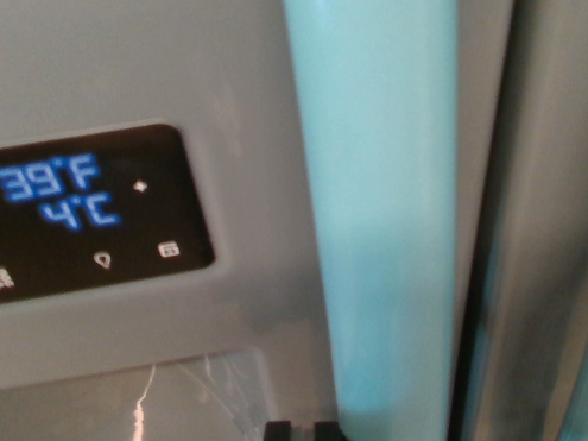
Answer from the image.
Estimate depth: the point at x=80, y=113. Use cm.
13.3 cm.
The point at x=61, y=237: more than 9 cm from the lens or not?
Yep.
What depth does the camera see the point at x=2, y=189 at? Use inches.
5.5 in.
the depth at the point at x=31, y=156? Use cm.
13.7 cm.
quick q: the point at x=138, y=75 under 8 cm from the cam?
Nope.
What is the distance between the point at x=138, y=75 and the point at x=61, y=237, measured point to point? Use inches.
1.6 in.
